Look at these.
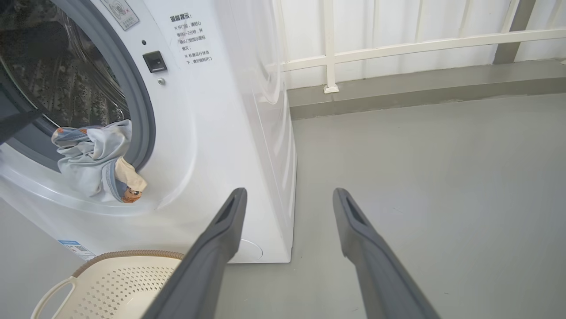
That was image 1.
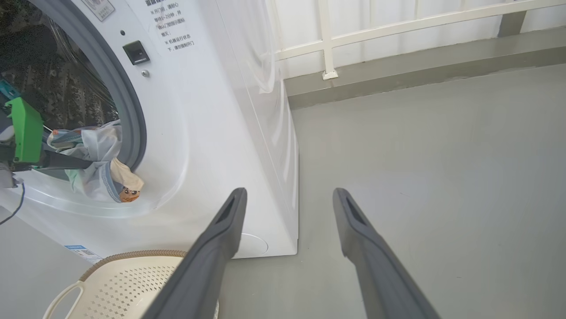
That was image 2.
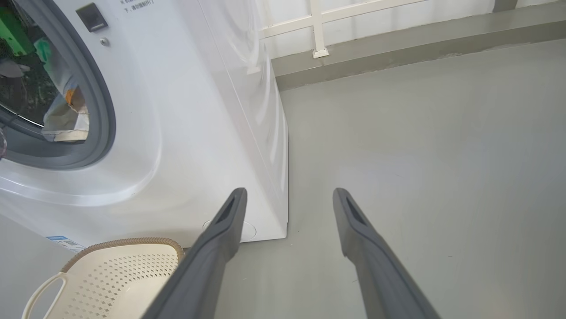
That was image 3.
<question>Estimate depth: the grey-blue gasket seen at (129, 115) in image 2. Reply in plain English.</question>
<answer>It's about 27.3 centimetres away.</answer>
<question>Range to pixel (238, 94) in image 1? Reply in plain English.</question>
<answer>Depth: 24.2 centimetres.</answer>
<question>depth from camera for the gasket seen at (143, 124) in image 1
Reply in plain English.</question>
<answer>It's 29.1 centimetres away.</answer>
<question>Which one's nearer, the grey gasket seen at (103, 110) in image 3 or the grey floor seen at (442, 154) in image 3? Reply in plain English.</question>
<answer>The grey gasket is closer.</answer>
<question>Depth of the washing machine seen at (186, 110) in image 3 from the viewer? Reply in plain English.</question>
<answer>23.6 centimetres or so.</answer>
